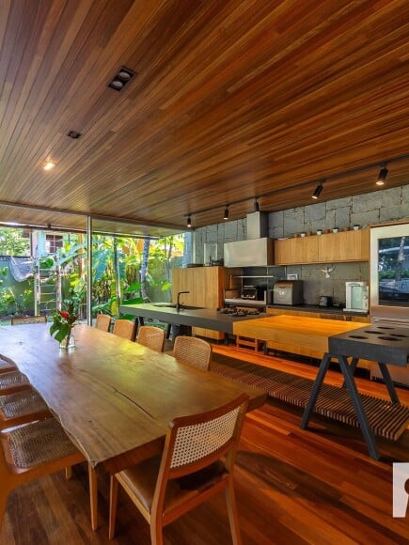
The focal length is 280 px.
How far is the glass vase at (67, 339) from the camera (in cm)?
254.3
